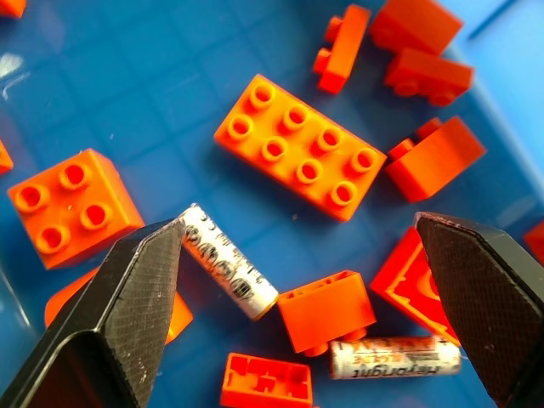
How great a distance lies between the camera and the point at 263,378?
0.381ft

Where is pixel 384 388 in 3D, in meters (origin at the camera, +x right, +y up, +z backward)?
(0.045, -0.071, -0.128)

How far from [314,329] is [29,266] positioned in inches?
4.22

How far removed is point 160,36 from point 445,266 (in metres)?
0.137

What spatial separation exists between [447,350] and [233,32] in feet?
0.504

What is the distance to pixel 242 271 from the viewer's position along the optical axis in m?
0.118

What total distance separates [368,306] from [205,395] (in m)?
0.068

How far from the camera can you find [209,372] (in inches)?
4.86

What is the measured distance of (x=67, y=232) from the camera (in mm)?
109

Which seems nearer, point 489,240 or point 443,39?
point 489,240

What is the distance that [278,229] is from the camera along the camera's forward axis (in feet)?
0.434

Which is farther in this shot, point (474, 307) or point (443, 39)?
point (443, 39)

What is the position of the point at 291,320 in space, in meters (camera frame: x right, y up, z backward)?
(0.008, -0.041, -0.118)

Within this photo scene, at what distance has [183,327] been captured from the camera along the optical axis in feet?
0.385

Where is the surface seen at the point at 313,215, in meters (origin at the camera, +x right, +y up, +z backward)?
(0.018, -0.005, -0.134)

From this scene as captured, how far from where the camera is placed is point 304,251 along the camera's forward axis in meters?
0.132

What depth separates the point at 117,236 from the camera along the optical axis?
116mm

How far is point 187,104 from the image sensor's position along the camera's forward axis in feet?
0.452

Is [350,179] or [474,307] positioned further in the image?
[350,179]

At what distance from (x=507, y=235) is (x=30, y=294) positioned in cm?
15.0

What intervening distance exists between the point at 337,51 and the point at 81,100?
0.104 meters
